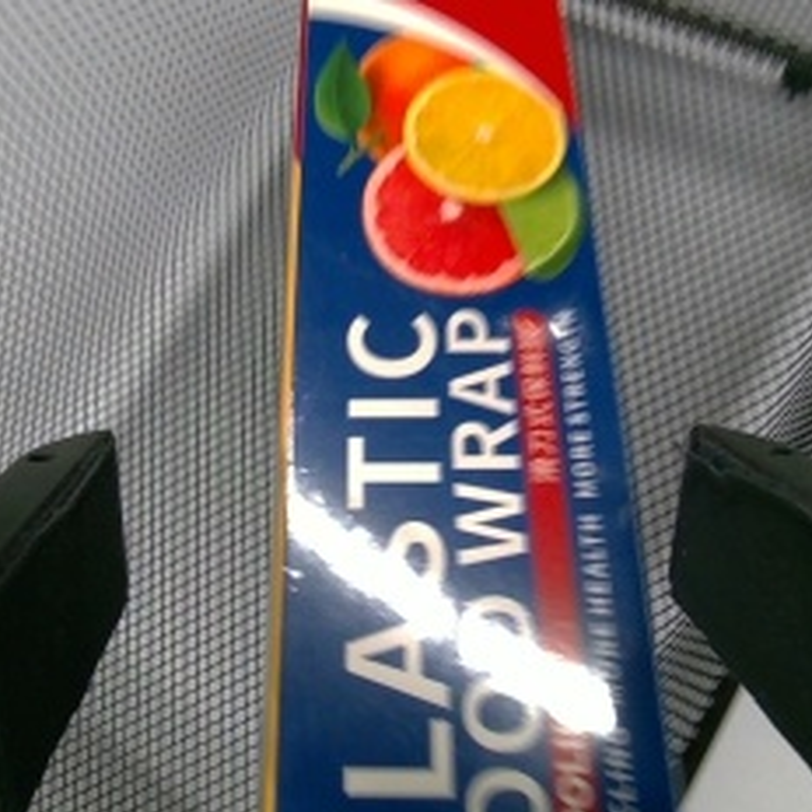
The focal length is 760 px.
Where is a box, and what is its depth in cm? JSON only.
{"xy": [467, 701], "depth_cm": 9.9}
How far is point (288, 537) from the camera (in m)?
0.110
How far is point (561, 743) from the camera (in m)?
0.097
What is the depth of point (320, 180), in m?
0.135
